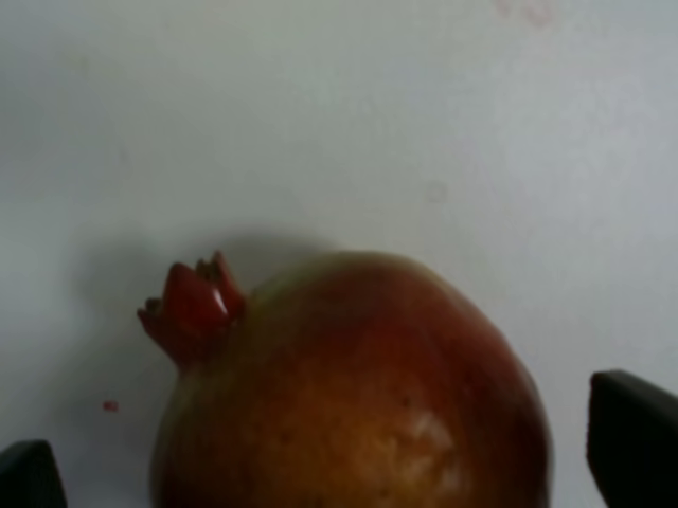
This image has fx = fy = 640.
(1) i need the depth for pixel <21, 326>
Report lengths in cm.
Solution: roughly 14.6 cm
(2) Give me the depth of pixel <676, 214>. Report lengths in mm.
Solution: roughly 157 mm
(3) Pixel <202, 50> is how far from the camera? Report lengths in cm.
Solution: roughly 14.1 cm
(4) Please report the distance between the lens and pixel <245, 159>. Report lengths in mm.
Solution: roughly 146 mm
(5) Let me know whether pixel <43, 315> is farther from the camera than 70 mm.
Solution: yes
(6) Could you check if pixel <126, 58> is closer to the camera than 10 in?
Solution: yes
